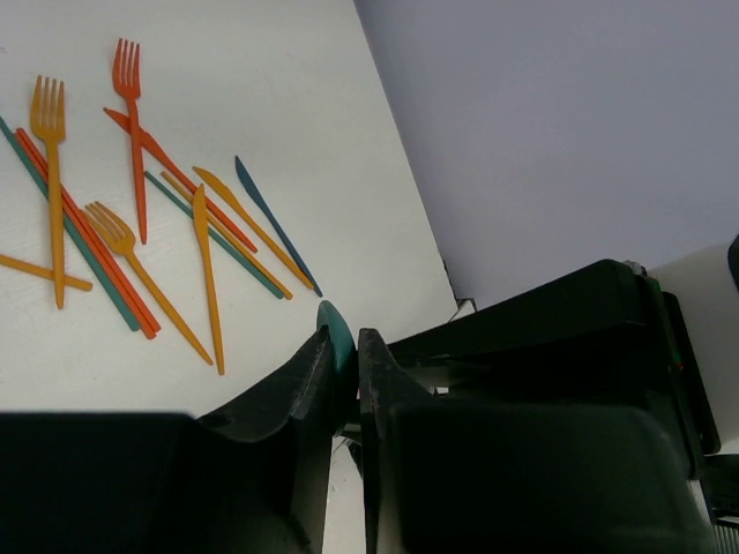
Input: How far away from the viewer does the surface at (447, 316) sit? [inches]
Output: approximately 30.3 inches
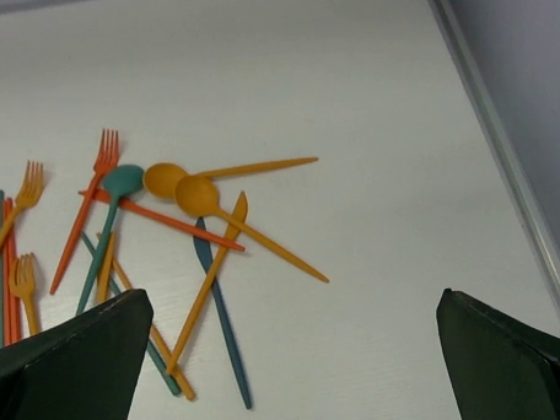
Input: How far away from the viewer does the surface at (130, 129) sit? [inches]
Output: approximately 20.8 inches
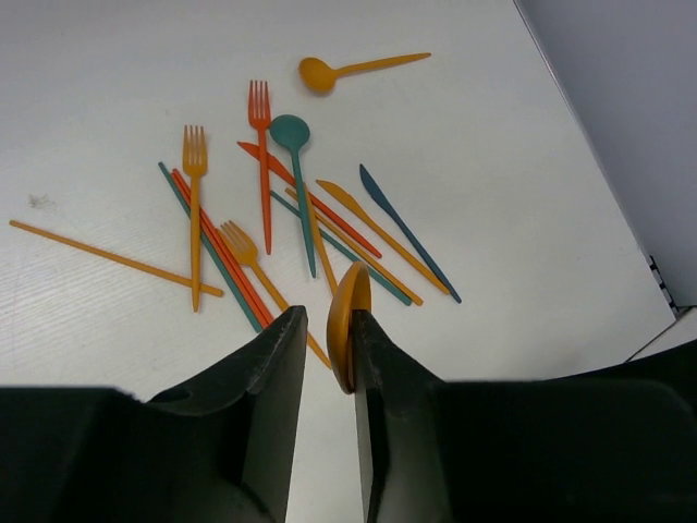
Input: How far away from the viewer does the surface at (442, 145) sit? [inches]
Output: approximately 19.6 inches
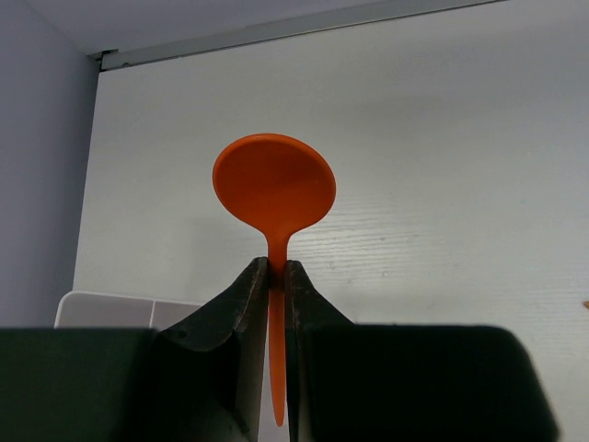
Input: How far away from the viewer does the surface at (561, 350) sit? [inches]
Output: approximately 10.0 inches
